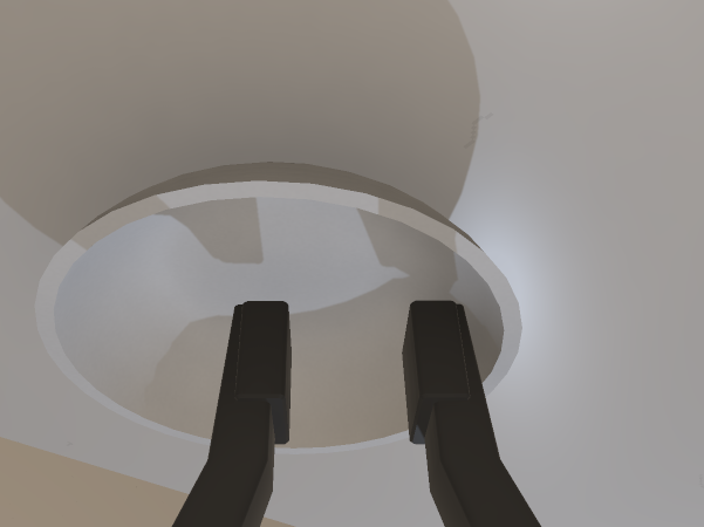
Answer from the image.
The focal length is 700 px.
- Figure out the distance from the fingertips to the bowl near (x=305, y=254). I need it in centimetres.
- 1.6cm
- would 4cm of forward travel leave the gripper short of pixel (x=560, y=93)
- No
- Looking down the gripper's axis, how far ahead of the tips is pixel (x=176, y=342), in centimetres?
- 0.6cm
